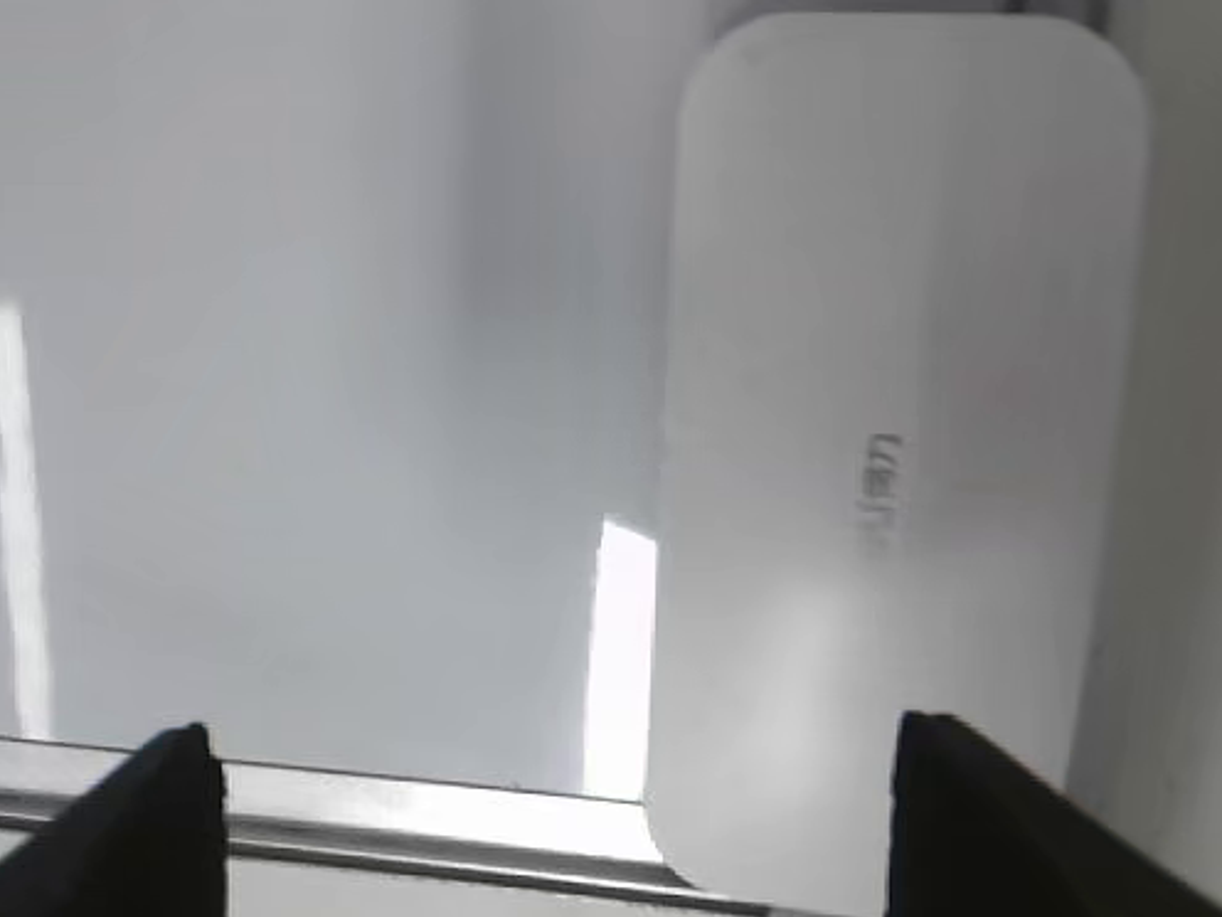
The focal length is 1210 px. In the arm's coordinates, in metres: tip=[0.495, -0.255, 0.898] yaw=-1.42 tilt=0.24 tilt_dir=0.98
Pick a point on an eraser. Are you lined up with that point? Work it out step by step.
Eraser: pixel (890, 469)
Spot straight below the gripper: (639, 547)
Offset right in the picture ≈ 0.040 m
Offset up in the picture ≈ 0.021 m
Picture right, in the arm's axes = (cos(yaw), sin(yaw)) = (cos(-1.42), sin(-1.42)) = (0.150, -0.989)
Picture up, in the arm's axes = (-sin(yaw), cos(yaw)) = (0.989, 0.150)
Move = offset right · picture right + offset up · picture up = 0.040 · (0.150, -0.989) + 0.021 · (0.989, 0.150) = (0.027, -0.036) m
Target = tip + move = (0.495, -0.255) + (0.027, -0.036) = (0.522, -0.291) m
Length of the move = √(0.027² + (-0.036)²) = 0.045 m
Lined up (within 0.02 m)? 0.045 ≥ 0.02, so no
